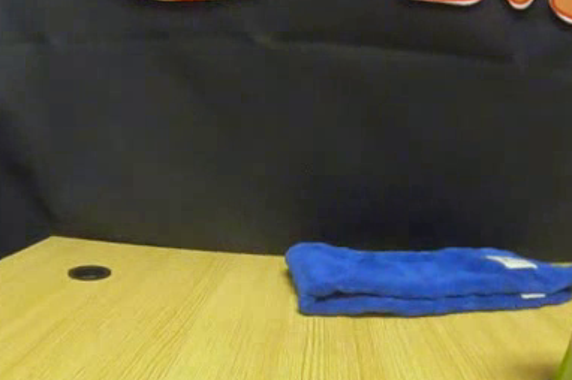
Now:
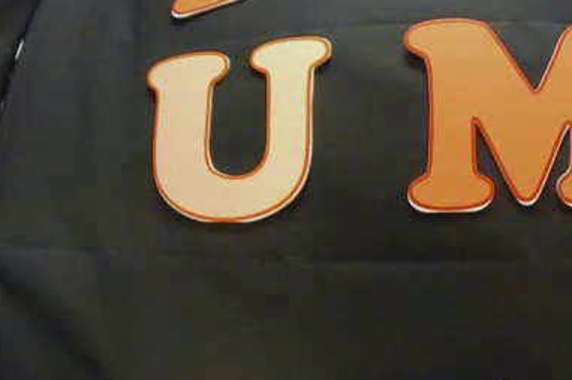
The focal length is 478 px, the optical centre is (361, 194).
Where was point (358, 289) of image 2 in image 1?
[328, 79]
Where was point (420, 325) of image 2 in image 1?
[390, 123]
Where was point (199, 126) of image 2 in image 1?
out of view
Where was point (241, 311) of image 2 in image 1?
[195, 103]
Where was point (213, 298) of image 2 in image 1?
[165, 89]
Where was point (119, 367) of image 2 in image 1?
[52, 176]
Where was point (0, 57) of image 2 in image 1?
out of view
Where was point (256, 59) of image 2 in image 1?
out of view
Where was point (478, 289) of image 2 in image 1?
[456, 91]
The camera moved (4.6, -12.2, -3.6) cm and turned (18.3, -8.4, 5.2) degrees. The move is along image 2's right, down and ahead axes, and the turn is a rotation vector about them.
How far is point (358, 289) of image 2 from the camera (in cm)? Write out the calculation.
Match in image 1: (328, 79)
Lens distortion: too large to triangulate
Depth ≈ 66.0 cm
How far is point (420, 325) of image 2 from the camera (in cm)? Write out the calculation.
Match in image 1: (390, 123)
Lens distortion: too large to triangulate
Depth ≈ 64.0 cm
